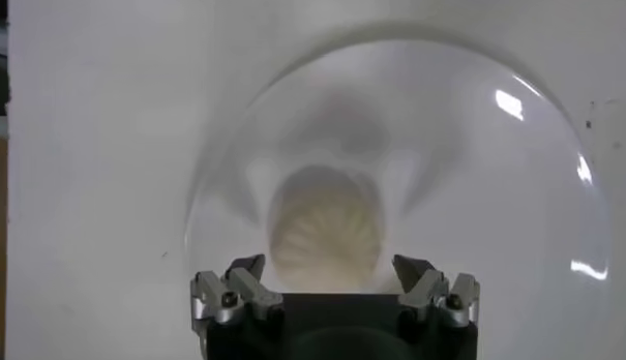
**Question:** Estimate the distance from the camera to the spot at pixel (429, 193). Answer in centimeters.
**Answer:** 25.6

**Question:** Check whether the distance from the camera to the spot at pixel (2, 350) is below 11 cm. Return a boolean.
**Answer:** False

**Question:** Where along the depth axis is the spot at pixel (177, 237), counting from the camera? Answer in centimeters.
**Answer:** 25.3

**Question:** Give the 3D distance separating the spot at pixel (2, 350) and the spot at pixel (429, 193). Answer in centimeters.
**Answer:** 34.3

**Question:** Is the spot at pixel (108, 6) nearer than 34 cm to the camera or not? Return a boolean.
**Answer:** True

